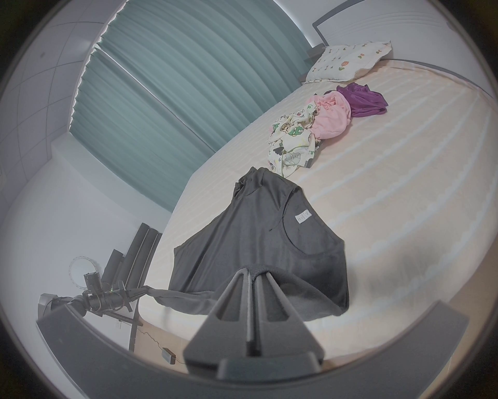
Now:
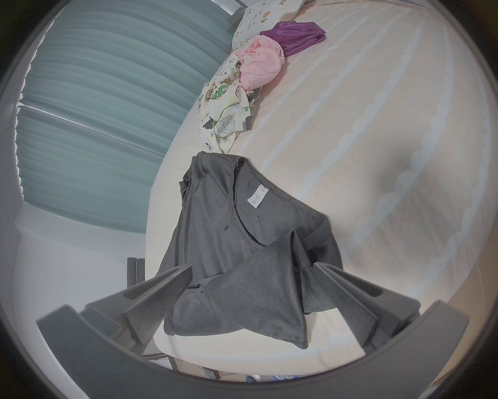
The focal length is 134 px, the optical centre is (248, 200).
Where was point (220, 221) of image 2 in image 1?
[267, 224]
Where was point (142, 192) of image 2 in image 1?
[182, 173]
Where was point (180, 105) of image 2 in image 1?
[243, 114]
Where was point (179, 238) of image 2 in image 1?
[220, 225]
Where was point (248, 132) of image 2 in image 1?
[306, 169]
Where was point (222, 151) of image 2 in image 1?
[282, 175]
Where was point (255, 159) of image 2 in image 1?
[307, 191]
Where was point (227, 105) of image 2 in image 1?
[299, 145]
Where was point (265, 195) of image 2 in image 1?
[308, 218]
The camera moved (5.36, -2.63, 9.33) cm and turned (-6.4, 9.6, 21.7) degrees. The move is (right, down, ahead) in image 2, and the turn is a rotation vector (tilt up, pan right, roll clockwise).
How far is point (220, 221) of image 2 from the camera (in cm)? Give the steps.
Match in image 1: (267, 224)
Lens distortion: small
Without the rotation = (267, 224) rotated by (6.4, -9.6, -21.7) degrees = (249, 205)
Parallax in x = 249 - 220 = 29 px
Pixels from centre = 249 - 248 = 1 px
Depth = (focal length × move right - pixels from centre × move ahead) / parallax = (134 × 5.36 - 1 × 9.33) / 29 = (718.24 - 9.33) / 29 = 708.91 / 29 = 24.4 cm
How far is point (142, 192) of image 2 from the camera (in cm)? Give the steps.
Match in image 1: (182, 173)
Lens distortion: too large to triangulate
Depth by eye ≈ 163.0 cm
